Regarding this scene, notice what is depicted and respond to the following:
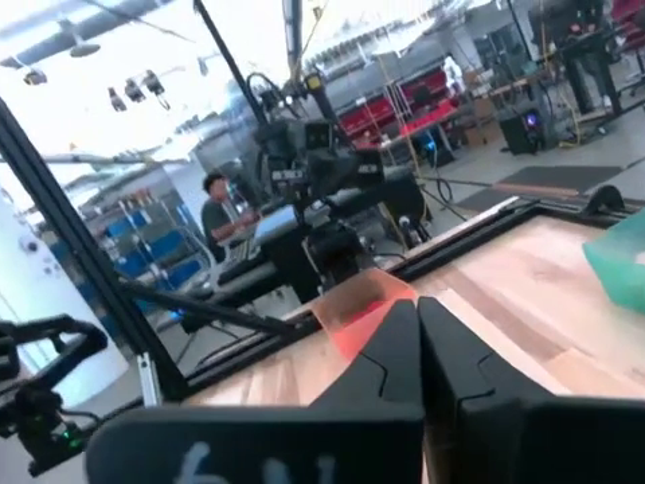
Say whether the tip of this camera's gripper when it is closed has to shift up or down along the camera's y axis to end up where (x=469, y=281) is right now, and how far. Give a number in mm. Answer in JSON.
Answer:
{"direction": "down", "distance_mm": 42}

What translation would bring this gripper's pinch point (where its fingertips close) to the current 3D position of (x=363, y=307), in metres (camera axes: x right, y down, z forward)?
(0.048, 0.090, 0.618)

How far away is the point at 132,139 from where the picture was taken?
4.575 metres

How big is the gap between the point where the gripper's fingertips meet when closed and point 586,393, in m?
0.330

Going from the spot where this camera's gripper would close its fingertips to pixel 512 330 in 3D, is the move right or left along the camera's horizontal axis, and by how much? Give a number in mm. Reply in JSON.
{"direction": "right", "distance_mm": 198}

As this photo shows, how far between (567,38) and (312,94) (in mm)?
3828

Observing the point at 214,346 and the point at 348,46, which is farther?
the point at 348,46

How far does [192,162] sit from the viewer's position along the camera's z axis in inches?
182.40

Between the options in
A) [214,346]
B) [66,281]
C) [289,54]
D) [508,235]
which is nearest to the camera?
[508,235]

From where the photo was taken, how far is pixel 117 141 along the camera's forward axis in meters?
4.555

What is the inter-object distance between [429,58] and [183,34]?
8.125 feet

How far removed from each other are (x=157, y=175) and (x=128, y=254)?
84.6cm

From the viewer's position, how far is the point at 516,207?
814 millimetres

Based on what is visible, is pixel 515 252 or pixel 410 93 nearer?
pixel 515 252

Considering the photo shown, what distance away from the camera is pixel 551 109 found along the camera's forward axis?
14.053ft

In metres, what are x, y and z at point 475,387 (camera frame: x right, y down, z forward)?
(0.022, 0.021, 0.061)

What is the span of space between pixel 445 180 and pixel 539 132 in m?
1.095

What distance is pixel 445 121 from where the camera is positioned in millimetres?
4430

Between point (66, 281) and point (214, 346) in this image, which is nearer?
point (214, 346)

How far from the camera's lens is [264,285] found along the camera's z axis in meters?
1.203

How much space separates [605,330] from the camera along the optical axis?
15.81 inches

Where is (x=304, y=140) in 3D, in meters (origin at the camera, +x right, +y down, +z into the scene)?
(-0.025, -0.147, 0.638)

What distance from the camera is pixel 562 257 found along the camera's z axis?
576 millimetres

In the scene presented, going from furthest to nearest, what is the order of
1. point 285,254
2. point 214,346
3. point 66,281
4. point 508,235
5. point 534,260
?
point 66,281 → point 285,254 → point 214,346 → point 508,235 → point 534,260

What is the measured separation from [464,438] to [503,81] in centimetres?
496.9

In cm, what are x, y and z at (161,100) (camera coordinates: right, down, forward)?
(-160.5, -143.1, 457.1)

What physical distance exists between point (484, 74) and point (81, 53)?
3955mm
